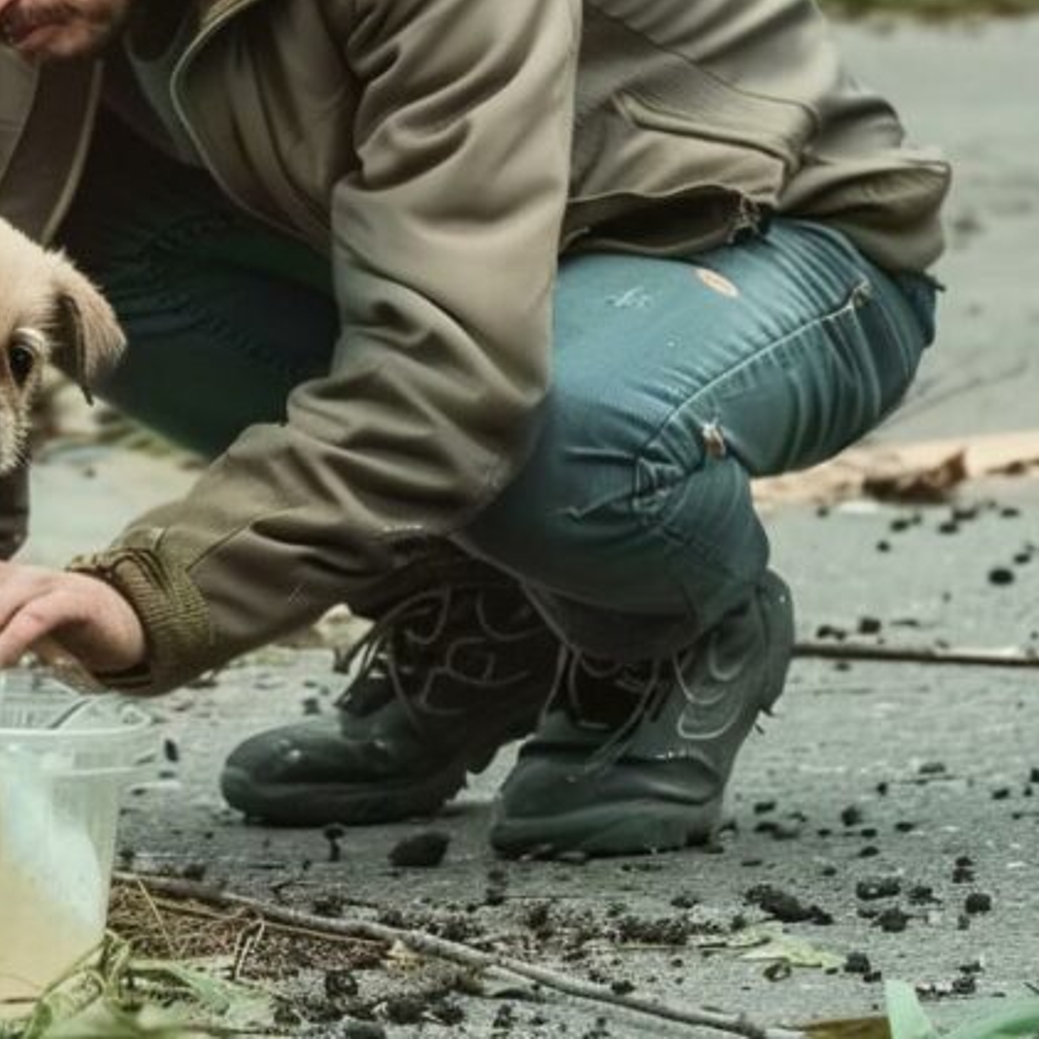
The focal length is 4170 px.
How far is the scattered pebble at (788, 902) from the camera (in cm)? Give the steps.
Edge pixels: (749, 887), (826, 924)
True span ≈ 9.1 cm
Span in pixels = √((826 − 749)² + (924 − 887)²) = 85 px
Depth = focal length × true span ÷ span in pixels = 4170 × 9.1 ÷ 85 = 446.4 cm
